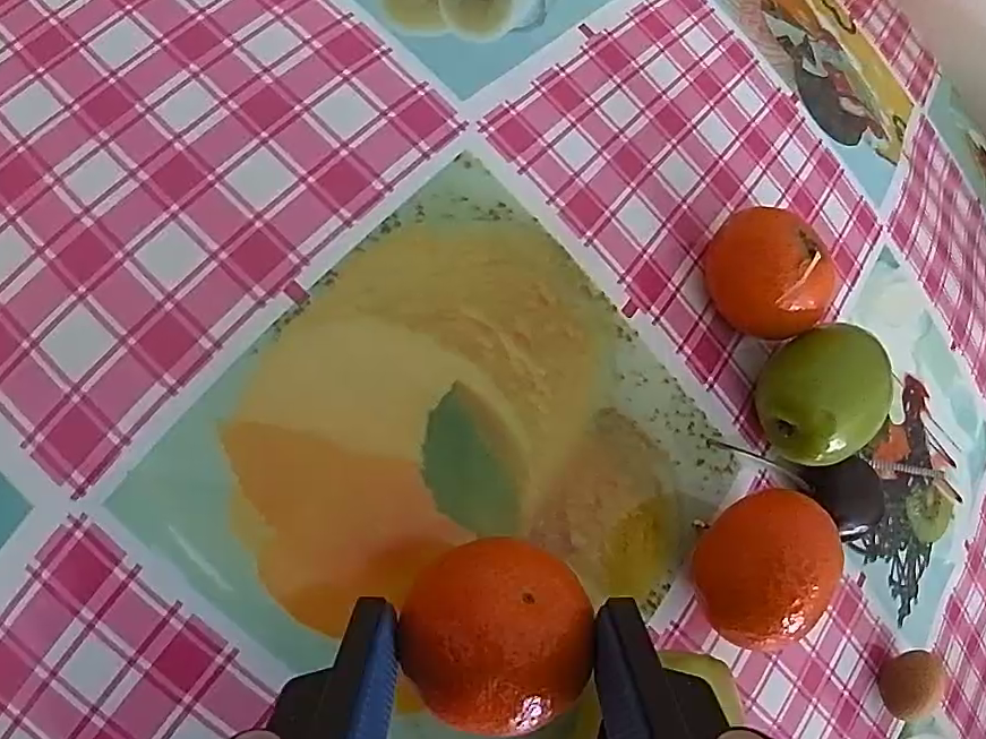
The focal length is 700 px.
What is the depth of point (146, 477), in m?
0.123
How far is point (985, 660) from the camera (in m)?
0.250
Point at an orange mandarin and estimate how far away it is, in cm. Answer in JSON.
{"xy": [499, 637], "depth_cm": 11.5}
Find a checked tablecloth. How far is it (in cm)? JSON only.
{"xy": [97, 117], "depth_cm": 12.4}
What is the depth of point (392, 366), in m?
0.148
